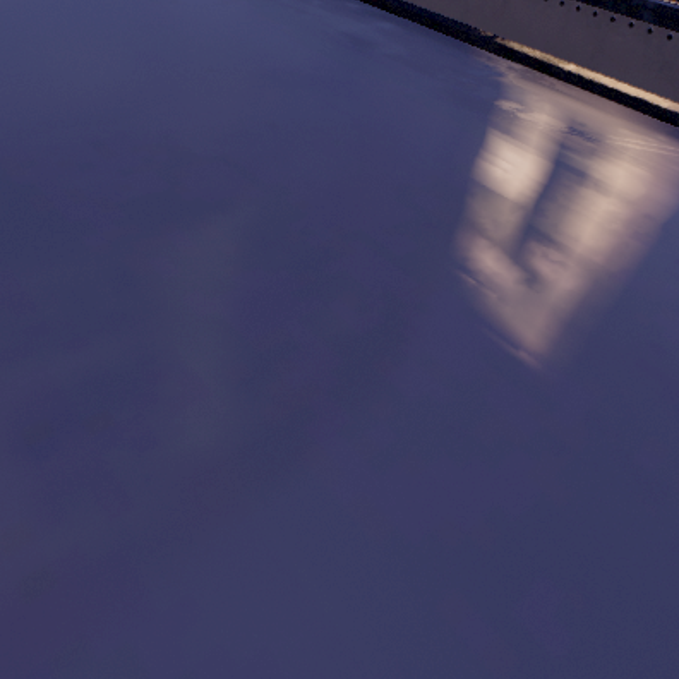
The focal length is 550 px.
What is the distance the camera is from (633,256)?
22.9 inches

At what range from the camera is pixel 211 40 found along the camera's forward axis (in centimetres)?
99

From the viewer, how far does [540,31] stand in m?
3.25

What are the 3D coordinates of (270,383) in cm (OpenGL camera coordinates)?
(-5, -3, -42)

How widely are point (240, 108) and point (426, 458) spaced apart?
0.60 metres

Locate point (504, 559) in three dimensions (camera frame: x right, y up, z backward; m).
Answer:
(0.10, -0.13, -0.33)

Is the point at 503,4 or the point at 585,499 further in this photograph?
the point at 503,4

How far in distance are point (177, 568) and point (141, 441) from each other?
88 mm

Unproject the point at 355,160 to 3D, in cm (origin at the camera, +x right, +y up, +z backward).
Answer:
(2, 23, -69)

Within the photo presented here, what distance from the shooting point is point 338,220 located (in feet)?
1.92

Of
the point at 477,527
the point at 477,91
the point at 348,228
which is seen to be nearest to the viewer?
the point at 477,527

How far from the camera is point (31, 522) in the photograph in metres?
0.34

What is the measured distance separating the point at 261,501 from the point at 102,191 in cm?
40

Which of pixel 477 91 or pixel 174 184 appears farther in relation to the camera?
pixel 477 91

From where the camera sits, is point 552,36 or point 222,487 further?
point 552,36

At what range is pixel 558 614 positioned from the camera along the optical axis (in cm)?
31

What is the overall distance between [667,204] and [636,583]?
1.81 ft

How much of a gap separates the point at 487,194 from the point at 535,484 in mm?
403

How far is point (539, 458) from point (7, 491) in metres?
0.33

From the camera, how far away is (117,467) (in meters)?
0.37

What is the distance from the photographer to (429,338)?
46 cm

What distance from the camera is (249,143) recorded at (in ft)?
2.29

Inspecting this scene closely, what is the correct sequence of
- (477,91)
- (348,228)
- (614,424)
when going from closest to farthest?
1. (614,424)
2. (348,228)
3. (477,91)
